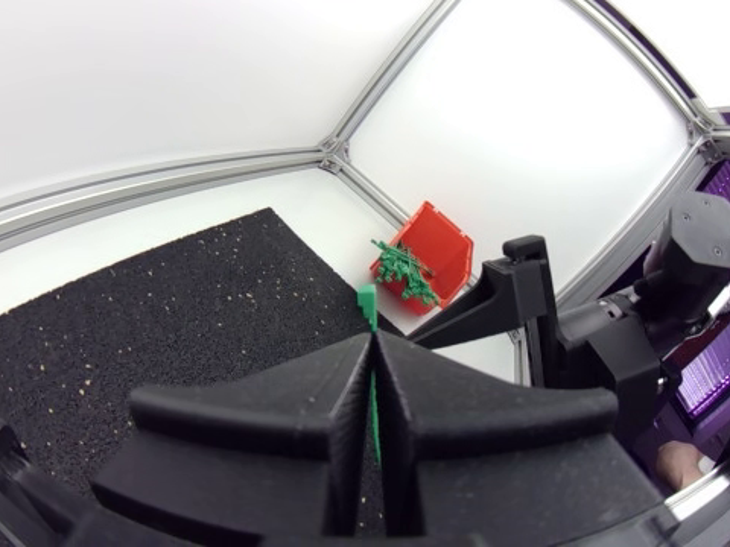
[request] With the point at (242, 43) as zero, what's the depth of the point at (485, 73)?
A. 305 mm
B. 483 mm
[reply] A
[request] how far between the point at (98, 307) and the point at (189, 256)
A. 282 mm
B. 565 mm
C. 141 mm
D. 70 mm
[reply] C
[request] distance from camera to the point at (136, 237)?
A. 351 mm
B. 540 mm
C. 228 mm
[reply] A
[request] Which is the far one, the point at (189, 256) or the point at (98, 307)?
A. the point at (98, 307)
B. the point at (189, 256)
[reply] B
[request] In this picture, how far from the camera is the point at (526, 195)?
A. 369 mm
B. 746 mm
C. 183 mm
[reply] B
